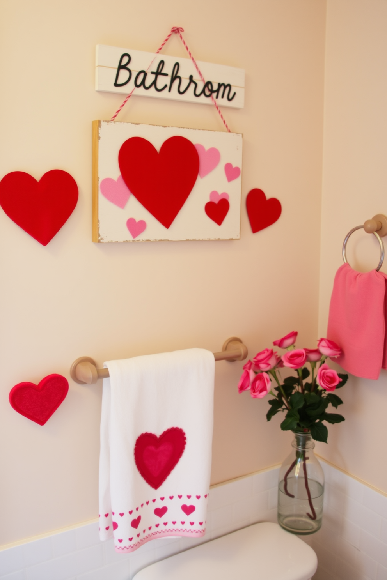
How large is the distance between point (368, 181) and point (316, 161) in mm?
185

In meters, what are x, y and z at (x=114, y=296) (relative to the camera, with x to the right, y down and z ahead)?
(-0.18, 0.02, 1.07)

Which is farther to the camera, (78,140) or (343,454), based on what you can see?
(343,454)

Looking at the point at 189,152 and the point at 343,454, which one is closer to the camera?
the point at 189,152

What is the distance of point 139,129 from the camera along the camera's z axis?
102 centimetres

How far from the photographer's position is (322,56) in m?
1.30

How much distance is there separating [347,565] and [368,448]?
0.35 meters

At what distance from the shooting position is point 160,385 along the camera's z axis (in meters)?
1.02

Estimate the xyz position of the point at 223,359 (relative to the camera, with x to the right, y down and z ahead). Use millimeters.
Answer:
(72, 165, 1140)

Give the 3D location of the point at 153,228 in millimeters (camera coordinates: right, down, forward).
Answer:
(-90, -137, 1068)

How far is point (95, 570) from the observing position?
1116 millimetres

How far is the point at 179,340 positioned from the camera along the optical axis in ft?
3.85

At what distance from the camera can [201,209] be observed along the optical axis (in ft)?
3.68

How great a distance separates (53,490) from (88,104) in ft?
2.73

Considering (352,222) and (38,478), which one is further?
(352,222)

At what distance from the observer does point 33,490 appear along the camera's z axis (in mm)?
1022

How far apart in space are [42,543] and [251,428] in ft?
1.93

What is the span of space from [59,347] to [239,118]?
703mm

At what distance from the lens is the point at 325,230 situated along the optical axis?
1.36 meters

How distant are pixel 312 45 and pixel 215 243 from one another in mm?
610

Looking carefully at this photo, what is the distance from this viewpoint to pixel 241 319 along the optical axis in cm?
126
